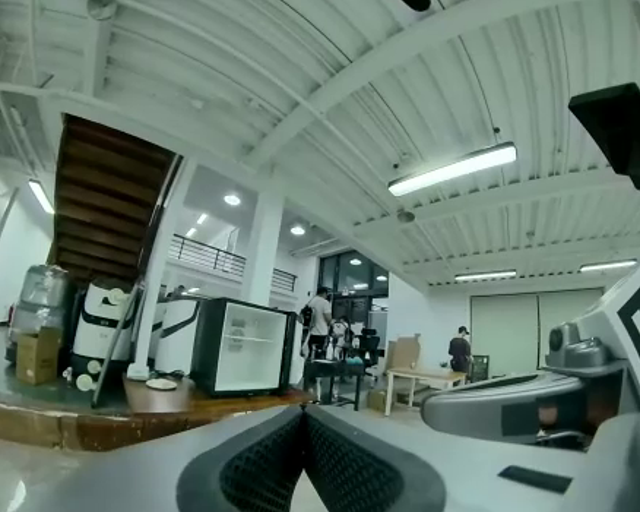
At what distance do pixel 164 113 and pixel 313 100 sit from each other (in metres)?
1.620

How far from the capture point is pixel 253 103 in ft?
6.842

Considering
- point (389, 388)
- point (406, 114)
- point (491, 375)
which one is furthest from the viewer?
point (491, 375)

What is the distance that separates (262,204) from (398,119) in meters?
1.871

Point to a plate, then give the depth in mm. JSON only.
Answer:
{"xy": [162, 384], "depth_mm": 975}

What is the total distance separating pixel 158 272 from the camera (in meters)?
1.947

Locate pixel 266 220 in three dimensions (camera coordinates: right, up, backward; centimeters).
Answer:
(-66.2, 46.0, -275.4)

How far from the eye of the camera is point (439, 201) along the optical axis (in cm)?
330.0

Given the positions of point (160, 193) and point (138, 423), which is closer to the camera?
point (138, 423)

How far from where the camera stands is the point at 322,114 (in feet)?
6.476

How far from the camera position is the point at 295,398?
129.9 cm

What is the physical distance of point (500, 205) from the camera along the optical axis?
273.8cm

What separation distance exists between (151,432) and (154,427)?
0.051 metres

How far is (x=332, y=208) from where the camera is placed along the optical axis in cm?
384.3

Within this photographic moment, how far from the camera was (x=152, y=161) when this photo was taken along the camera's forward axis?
242.2cm

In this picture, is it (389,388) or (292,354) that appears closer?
(292,354)

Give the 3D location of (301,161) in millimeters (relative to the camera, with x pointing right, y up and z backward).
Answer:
(-229, 1267, -2924)

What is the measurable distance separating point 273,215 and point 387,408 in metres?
3.936
